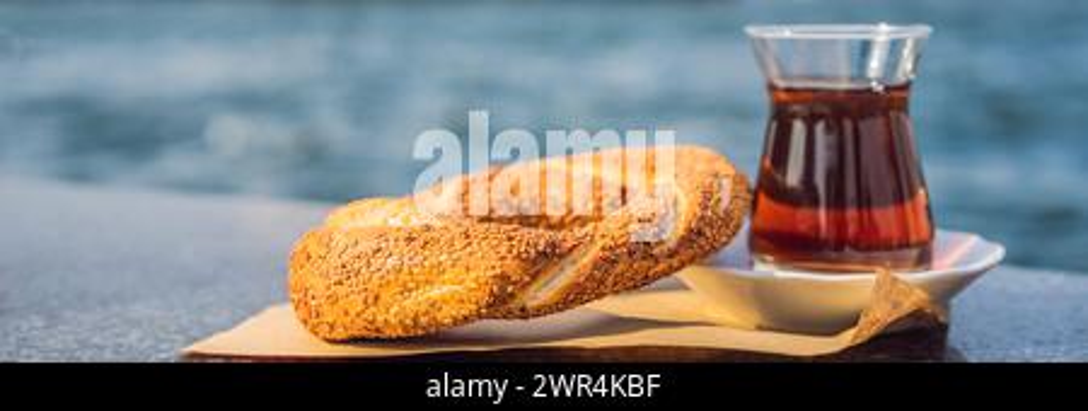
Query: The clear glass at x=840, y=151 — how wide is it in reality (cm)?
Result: My estimate is 5.4cm.
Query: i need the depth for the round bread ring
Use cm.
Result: Roughly 70.6cm from the viewpoint.
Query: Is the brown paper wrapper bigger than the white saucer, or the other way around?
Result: The brown paper wrapper, in real size.
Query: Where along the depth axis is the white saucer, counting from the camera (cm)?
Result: Approximately 72.9cm.
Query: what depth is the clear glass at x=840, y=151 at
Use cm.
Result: It's roughly 77.1cm from the lens.
